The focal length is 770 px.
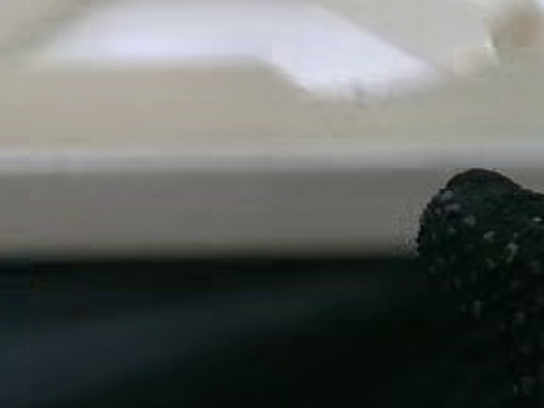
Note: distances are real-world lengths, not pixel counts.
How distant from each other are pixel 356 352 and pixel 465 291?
11.7 cm

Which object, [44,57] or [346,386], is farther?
[44,57]

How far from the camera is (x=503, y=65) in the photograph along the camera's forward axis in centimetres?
24.4

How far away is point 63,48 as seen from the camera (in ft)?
0.963

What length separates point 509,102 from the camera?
0.814 feet

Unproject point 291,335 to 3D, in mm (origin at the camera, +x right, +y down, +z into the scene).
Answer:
(4, 33, 203)

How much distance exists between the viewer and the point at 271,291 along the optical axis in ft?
0.683

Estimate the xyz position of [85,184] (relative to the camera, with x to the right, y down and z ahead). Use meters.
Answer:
(-0.048, -0.005, 0.194)

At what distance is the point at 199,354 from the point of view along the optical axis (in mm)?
196

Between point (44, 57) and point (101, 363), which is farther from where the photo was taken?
point (44, 57)

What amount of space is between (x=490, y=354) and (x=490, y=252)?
0.037 feet

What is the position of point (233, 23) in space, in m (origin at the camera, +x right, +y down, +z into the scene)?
(-0.016, -0.074, 0.316)

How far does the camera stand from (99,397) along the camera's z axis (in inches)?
7.27

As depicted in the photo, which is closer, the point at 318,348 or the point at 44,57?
the point at 318,348

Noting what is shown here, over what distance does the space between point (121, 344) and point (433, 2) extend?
0.175 m

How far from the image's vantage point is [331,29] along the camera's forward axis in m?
0.318

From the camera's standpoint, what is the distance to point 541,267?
82 mm

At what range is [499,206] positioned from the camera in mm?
93

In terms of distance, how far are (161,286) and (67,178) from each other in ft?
0.126

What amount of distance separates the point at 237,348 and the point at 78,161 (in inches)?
2.43

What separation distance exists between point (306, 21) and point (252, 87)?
0.325ft
